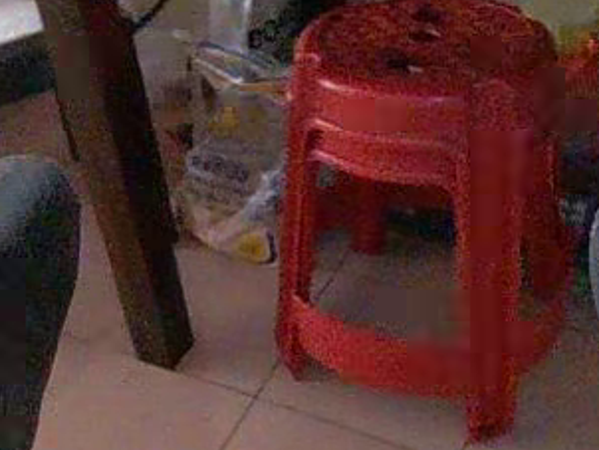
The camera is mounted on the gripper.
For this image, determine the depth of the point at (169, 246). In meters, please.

1.06

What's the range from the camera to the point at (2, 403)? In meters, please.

0.08

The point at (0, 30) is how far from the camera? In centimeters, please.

112

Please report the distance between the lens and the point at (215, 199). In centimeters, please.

130

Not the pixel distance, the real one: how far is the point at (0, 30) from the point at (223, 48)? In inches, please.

13

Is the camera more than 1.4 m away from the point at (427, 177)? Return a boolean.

False

